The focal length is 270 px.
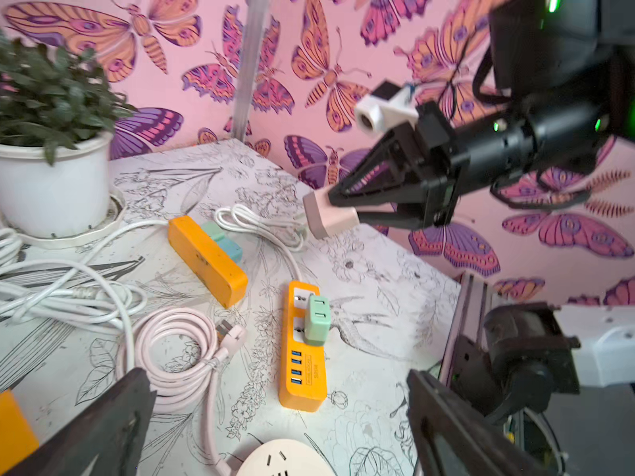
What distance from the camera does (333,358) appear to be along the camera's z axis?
38.0 centimetres

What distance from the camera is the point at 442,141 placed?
22.1 centimetres

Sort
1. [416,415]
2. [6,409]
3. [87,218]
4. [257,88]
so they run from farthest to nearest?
[257,88], [87,218], [6,409], [416,415]

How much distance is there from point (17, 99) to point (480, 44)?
2.237ft

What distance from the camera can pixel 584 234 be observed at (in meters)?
0.54

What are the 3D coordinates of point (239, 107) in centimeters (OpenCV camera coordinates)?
(-24.6, -38.1, 80.1)

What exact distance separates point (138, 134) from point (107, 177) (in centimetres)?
28.3

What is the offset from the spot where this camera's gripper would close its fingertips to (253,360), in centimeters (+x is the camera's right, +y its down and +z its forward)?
(-7.1, 9.7, 23.9)

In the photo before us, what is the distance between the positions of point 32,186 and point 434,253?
73.9 centimetres

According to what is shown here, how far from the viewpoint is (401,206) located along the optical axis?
9.58 inches

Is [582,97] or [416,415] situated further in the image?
[582,97]

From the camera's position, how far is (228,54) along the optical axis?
27.33 inches

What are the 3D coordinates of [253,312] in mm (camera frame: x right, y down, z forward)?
(-96, 103, 383)

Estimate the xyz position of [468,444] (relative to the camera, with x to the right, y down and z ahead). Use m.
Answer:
(0.034, 0.045, 0.068)

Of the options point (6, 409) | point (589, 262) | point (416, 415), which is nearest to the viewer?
point (416, 415)

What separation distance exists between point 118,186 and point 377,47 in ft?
1.93

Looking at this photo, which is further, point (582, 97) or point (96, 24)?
point (96, 24)

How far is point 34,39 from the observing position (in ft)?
1.20

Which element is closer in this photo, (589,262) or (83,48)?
(83,48)

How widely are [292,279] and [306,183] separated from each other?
39.6 centimetres

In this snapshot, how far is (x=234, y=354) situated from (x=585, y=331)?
0.38 m

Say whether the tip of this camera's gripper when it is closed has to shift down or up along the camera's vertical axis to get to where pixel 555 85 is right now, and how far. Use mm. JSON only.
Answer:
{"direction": "up", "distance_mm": 151}

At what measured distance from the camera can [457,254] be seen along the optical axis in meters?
0.65

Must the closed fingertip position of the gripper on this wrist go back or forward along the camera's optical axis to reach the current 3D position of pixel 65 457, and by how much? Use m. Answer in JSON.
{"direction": "back", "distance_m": 0.036}

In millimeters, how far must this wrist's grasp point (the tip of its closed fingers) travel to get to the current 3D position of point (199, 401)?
248

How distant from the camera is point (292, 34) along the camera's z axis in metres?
0.65

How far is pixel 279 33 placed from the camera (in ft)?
2.18
